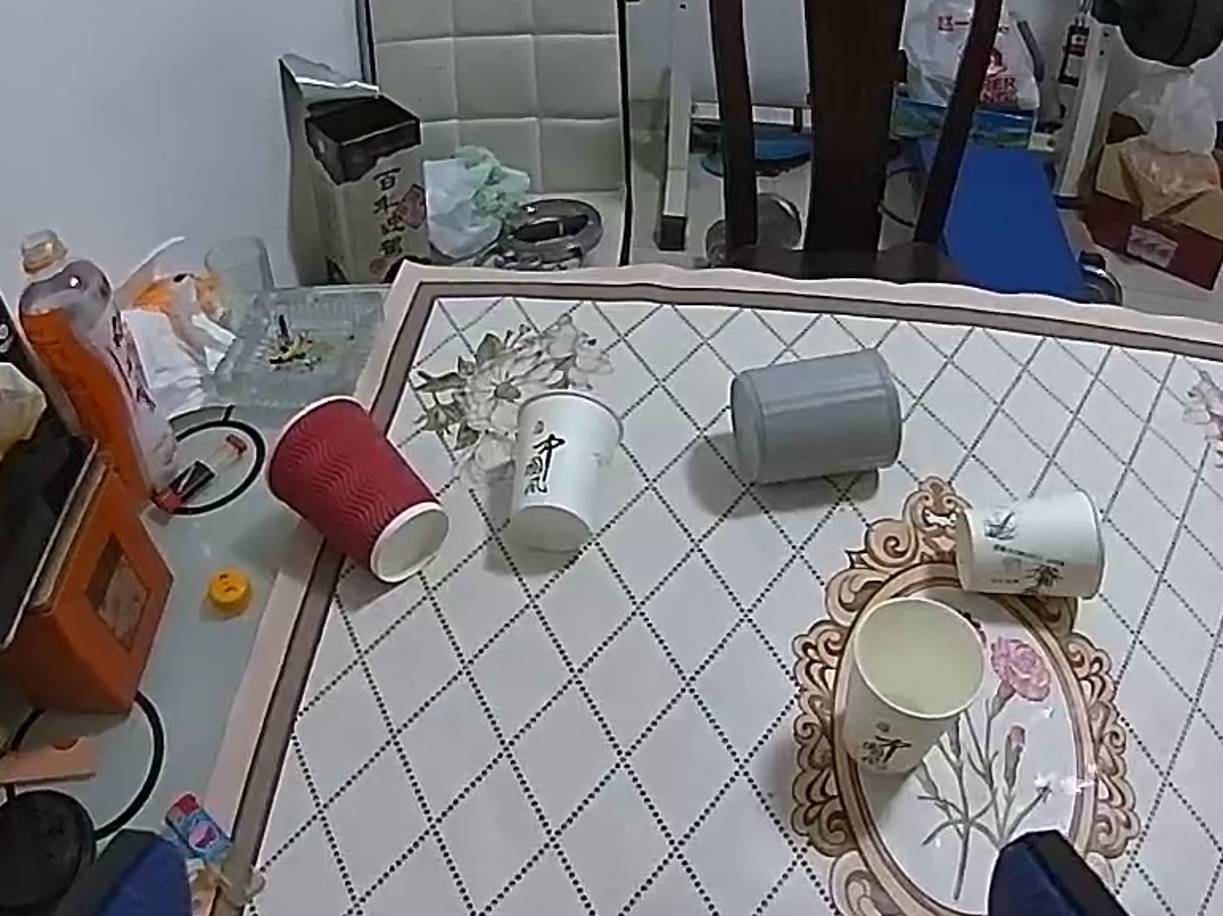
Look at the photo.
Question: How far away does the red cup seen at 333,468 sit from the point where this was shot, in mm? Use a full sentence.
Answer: Looking through the camera, the red cup seen at 333,468 is about 594 mm away.

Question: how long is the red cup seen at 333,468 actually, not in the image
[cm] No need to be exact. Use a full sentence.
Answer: The length of the red cup seen at 333,468 is about 13 cm.

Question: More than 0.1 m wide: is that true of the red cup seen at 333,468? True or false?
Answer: False.

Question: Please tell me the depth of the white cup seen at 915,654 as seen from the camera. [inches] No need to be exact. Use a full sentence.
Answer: In camera coordinates, the white cup seen at 915,654 has a depth of 19 in.

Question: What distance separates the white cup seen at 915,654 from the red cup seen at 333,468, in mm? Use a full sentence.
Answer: The distance from the white cup seen at 915,654 to the red cup seen at 333,468 is 361 mm.

